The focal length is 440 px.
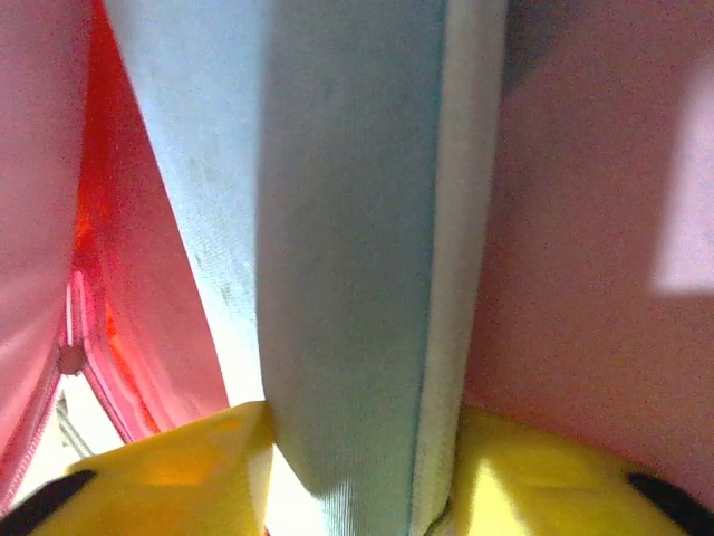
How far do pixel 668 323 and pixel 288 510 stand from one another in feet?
0.305

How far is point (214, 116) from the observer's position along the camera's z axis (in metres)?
0.078

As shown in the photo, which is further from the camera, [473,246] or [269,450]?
[269,450]

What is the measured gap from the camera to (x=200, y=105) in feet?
0.264

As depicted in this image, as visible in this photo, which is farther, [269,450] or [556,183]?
[269,450]

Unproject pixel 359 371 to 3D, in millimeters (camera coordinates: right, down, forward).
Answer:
(1, 17, 74)

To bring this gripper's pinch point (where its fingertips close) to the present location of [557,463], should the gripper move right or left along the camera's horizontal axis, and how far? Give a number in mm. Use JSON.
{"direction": "right", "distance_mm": 31}

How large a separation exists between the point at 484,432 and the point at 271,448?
4.3 cm

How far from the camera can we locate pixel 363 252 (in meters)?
0.066

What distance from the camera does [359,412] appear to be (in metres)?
0.078

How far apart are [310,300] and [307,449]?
35 mm

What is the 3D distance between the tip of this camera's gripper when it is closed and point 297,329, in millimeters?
29

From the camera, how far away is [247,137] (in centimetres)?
7.4

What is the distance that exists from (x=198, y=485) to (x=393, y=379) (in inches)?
1.29

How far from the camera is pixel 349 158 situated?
0.202 ft

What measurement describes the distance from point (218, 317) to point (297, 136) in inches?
2.14

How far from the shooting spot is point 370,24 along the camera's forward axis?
54 mm

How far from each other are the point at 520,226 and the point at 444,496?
2.15 inches

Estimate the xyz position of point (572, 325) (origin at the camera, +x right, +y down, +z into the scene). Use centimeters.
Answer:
(3.2, 0.8, 6.4)

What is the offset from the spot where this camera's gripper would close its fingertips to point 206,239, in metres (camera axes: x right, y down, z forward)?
(-0.033, -0.040, 0.000)

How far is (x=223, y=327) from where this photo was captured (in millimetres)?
103

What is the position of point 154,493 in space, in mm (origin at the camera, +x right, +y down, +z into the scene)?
(-28, 31, 60)

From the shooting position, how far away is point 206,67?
76 mm
